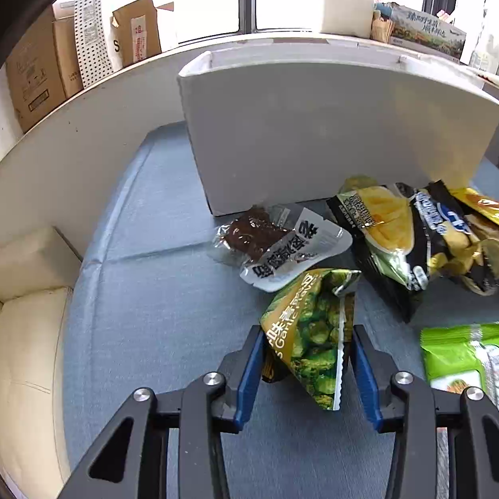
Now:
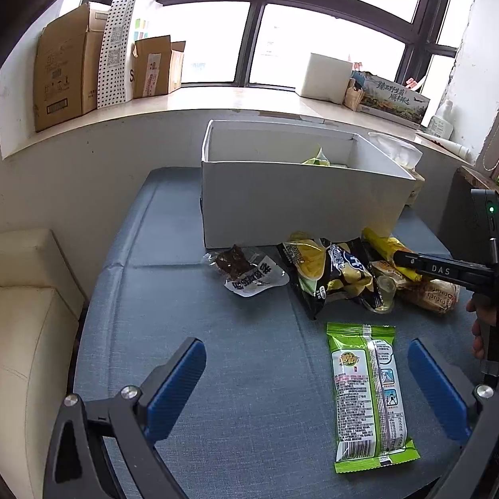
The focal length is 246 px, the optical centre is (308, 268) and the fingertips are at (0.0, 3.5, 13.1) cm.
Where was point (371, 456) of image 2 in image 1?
out of view
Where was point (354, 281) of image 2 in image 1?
[459, 251]
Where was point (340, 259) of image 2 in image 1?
[436, 217]
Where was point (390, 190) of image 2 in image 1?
[472, 117]
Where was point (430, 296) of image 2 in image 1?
out of view
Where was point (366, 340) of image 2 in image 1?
[475, 349]
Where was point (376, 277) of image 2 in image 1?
[481, 240]
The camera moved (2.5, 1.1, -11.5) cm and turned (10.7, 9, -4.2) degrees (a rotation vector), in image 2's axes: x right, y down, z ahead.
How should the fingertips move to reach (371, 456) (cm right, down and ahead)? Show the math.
In image 1: out of view, so can't triangulate
Depth ≈ 16.1 cm
Right of the camera ≈ 5.4 cm
Down from the camera ≈ 16.3 cm
From the fingertips = (right, down, depth) − fingertips = (5.4, 16.3, 16.1) − (0.0, 3.5, 13.1) = (5.4, 12.8, 3.0) cm
If I closed now, would that point be between the fingertips? no
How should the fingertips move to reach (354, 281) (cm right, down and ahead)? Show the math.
In image 1: (459, 251)
Lens distortion: too large to triangulate
Depth ≈ 26.8 cm
Right of the camera = (x − centre x) × depth / focal length = (354 − 308) × 26.8 / 246 = 5.0 cm
Down from the camera = (y − centre y) × depth / focal length = (281 − 268) × 26.8 / 246 = 1.4 cm
From the fingertips = (right, down, depth) − fingertips = (5.0, 1.4, 26.8) − (0.0, 3.5, 13.1) = (5.0, -2.1, 13.7) cm
If I closed now, would that point be between the fingertips? no
